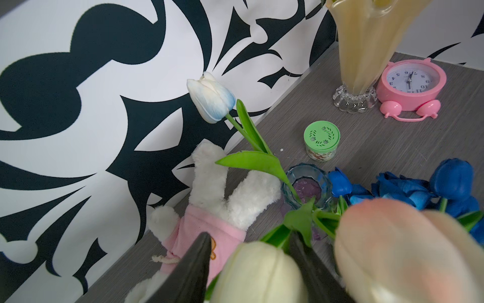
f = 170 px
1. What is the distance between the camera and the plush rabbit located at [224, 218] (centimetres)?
The camera is 29.5 cm from the plush rabbit located at [224, 218].
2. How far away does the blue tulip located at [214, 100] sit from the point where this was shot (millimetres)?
That's 152 mm.
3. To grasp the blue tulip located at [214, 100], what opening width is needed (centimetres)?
Maybe 3.1 cm.
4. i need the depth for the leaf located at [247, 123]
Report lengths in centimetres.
Close to 21.2 cm.
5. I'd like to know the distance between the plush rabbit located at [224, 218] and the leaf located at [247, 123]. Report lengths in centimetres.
~17.1 cm
